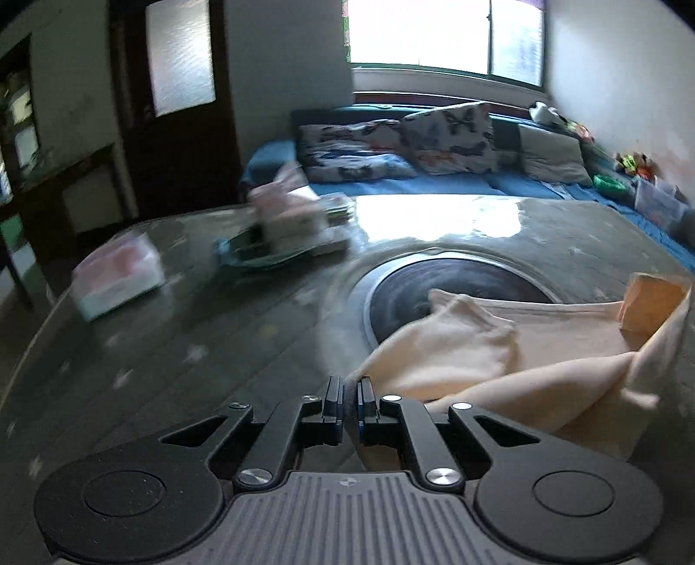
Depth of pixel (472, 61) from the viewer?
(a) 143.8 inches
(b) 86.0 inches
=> (b) 86.0 inches
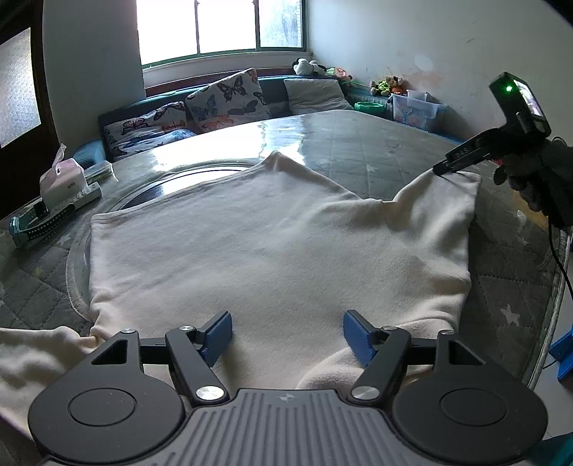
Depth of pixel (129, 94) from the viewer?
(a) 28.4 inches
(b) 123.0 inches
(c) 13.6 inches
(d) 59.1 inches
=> (d) 59.1 inches
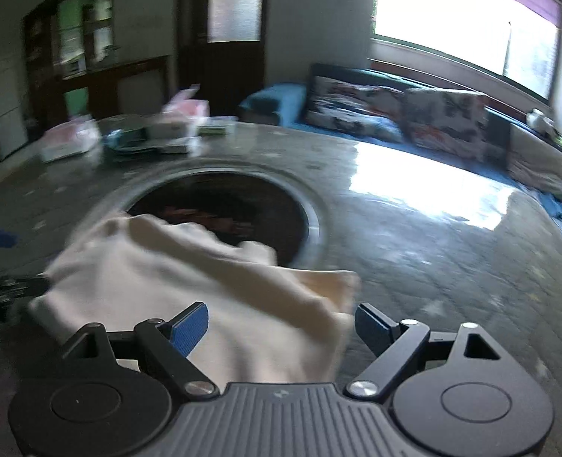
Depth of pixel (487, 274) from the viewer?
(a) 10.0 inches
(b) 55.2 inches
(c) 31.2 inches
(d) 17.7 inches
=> (a) 10.0 inches
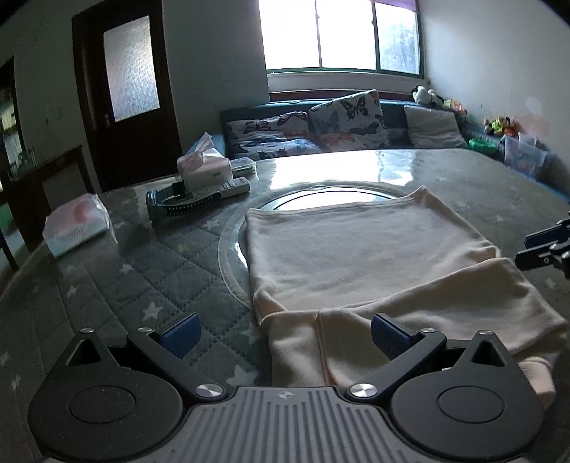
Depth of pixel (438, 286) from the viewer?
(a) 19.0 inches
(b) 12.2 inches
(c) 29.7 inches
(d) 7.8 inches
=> (d) 7.8 inches
